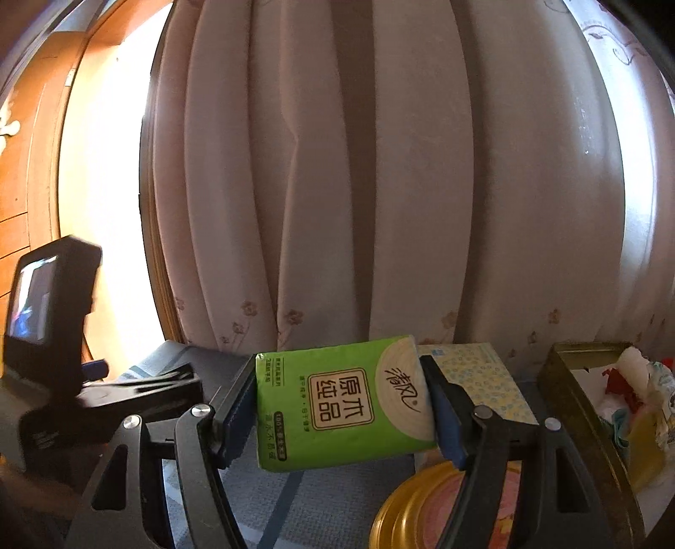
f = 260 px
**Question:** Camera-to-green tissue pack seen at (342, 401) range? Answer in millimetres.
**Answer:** Approx. 88 millimetres.

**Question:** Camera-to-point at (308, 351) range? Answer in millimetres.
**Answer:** Approx. 104 millimetres.

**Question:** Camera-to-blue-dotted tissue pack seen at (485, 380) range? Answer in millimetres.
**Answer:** Approx. 187 millimetres.

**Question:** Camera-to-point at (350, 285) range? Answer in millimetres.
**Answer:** Approx. 250 millimetres.

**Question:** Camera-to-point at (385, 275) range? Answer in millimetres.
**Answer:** Approx. 238 millimetres.

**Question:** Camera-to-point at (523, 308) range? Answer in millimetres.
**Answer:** Approx. 229 millimetres.

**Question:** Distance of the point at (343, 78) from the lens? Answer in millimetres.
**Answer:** Approx. 174 millimetres.

